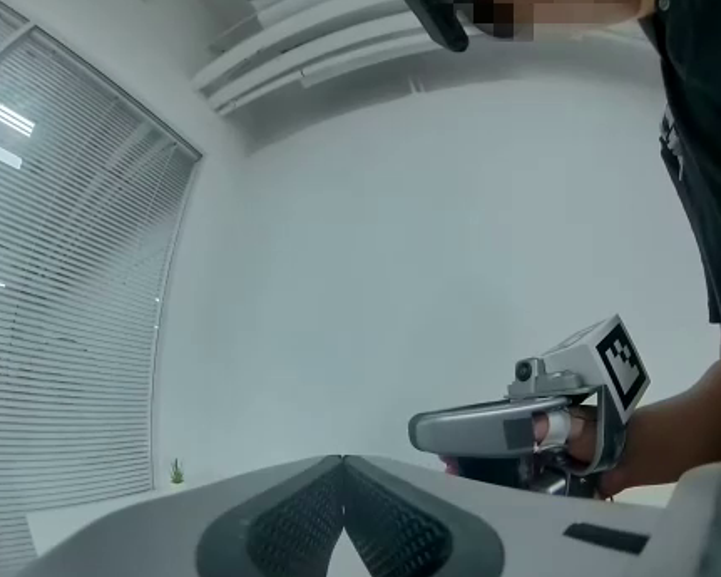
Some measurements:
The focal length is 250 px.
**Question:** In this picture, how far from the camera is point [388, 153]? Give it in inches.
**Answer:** Looks like 48.0 in.

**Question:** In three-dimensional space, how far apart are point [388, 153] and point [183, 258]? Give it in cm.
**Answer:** Approximately 112.8 cm.

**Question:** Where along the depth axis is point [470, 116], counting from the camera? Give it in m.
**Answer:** It's roughly 1.161 m from the lens.

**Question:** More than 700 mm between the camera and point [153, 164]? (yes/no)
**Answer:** yes

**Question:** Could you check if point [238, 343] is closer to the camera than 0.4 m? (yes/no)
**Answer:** no

